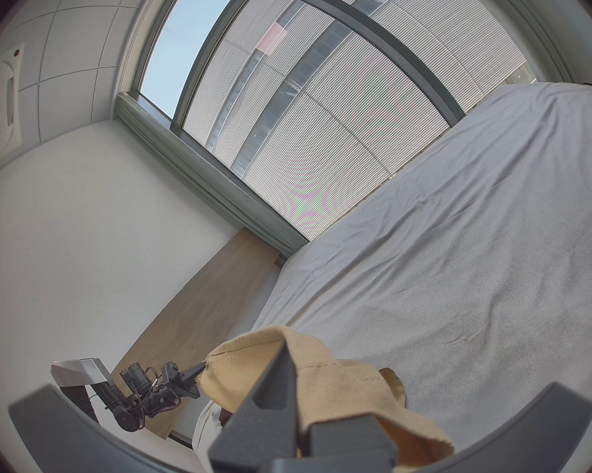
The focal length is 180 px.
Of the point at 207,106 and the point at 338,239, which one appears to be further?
the point at 207,106

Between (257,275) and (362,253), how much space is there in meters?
0.913

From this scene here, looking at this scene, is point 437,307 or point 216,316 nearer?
point 437,307

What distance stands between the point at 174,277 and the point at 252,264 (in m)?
0.570

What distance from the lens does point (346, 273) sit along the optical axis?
0.647 m

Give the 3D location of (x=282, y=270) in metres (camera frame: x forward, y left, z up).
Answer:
(1.445, 0.105, -0.267)

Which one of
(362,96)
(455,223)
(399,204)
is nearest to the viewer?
(455,223)

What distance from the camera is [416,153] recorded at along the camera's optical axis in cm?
99.2

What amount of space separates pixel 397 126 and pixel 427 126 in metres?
0.199

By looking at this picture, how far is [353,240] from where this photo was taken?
81.6 centimetres

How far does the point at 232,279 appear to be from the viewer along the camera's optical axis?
48.09 inches

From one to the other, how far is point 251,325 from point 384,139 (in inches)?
58.39

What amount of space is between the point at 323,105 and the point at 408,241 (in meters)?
1.023

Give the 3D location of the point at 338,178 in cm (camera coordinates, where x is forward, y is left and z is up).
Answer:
(125.3, -30.2, 41.2)

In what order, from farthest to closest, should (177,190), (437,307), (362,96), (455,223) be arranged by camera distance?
(177,190) → (362,96) → (455,223) → (437,307)

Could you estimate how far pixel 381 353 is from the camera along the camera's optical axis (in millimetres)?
306

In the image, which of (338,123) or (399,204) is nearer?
(399,204)

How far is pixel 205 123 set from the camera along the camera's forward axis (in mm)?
1331

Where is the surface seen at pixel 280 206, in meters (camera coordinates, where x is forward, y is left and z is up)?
(1.519, 0.127, 0.247)

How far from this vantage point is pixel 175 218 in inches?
50.29

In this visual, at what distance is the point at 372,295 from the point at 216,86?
1.710 m

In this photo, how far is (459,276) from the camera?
0.902 feet

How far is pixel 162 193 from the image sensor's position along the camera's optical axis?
1311 millimetres
